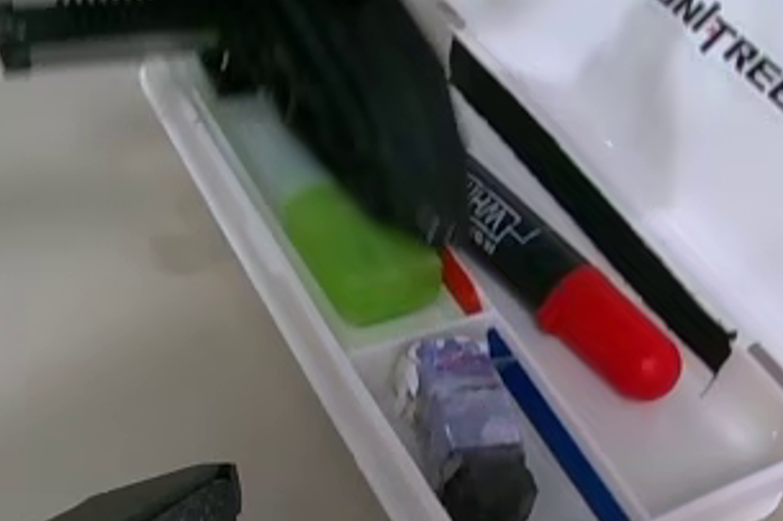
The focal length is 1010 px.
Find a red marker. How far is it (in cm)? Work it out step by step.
Location: (607, 332)
Edges: (536, 311), (584, 260)
Apparent span = sqrt((584 - 536)^2 + (311 - 260)^2) = 70 px
Physical span ≈ 1.5 cm
Depth = focal length * physical span / apparent span = 1010 * 1.5 / 70 = 21.6 cm
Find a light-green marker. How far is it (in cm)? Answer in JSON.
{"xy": [350, 257], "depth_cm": 21.3}
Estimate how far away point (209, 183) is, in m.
0.227
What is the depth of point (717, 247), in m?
0.226
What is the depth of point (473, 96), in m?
0.271
